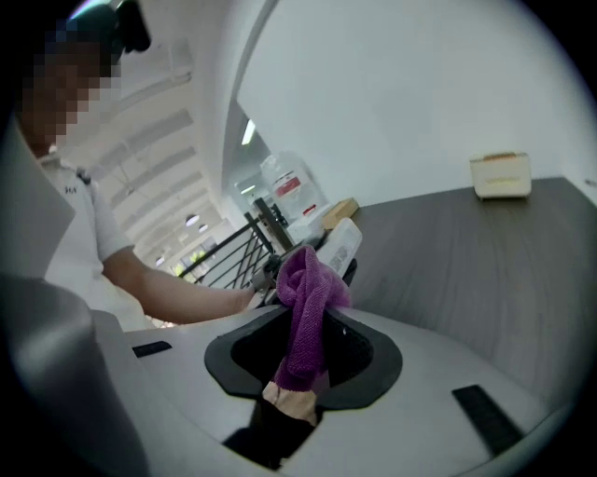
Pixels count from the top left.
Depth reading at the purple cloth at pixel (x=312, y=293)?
0.10 m from the camera.
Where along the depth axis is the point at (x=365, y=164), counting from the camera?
Maybe 0.65 m.
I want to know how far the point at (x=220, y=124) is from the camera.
Roughly 1.25 m from the viewpoint.
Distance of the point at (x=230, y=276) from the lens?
Its depth is about 2.56 m.
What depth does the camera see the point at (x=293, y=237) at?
Maybe 1.04 m.
